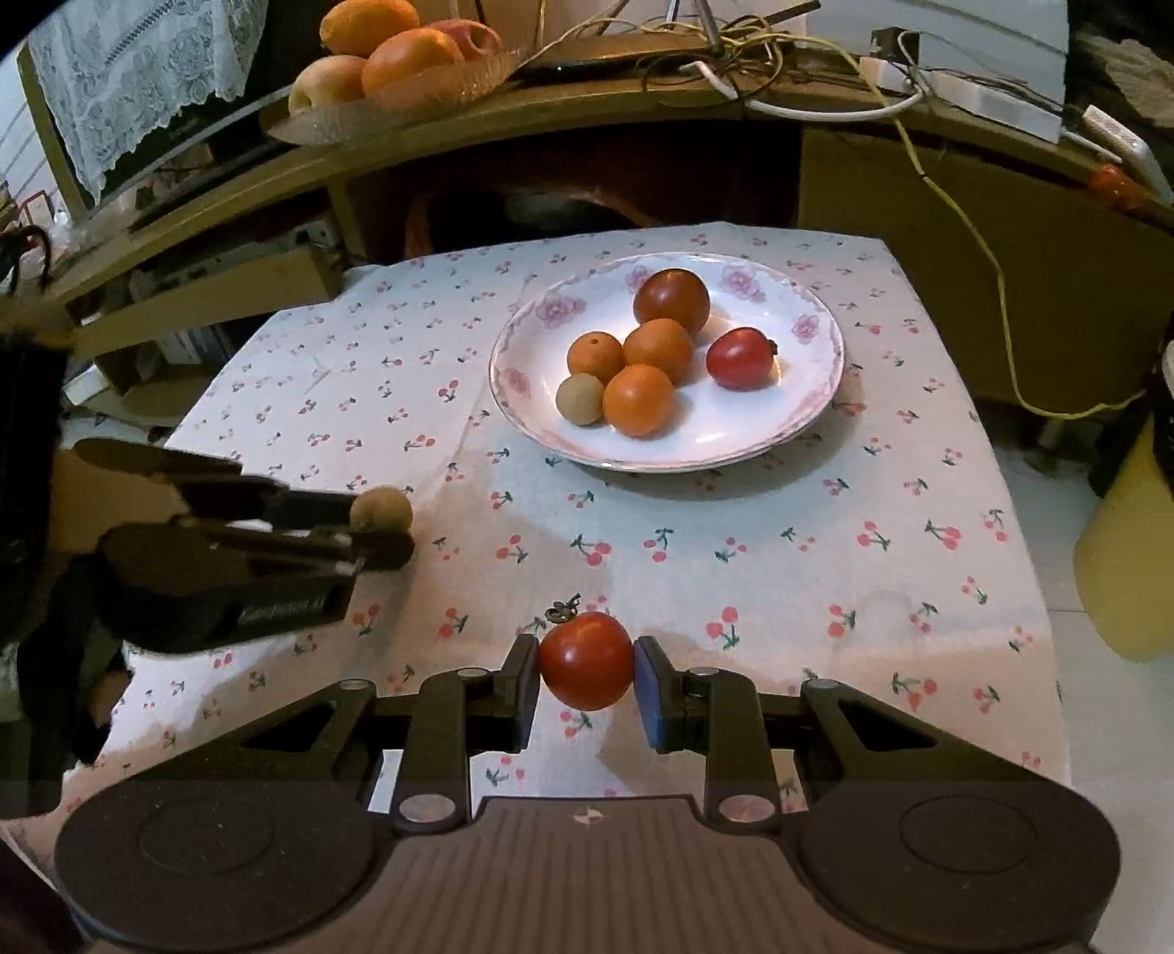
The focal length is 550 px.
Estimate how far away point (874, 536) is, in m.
0.209
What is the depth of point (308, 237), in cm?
43.6
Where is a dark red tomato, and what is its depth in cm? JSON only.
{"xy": [672, 296], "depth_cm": 26.9}
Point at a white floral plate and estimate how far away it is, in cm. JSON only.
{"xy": [799, 309], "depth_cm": 26.7}
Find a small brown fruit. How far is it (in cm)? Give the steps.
Pixel: (579, 398)
Edge pixels: (578, 425), (580, 373)
Apparent size = sqrt((580 - 578)^2 + (425 - 373)^2) = 52 px
Actual size ≈ 2.6 cm
Depth = focal length * actual size / apparent size = 550 * 2.6 / 52 = 27.5 cm
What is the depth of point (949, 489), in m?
0.213
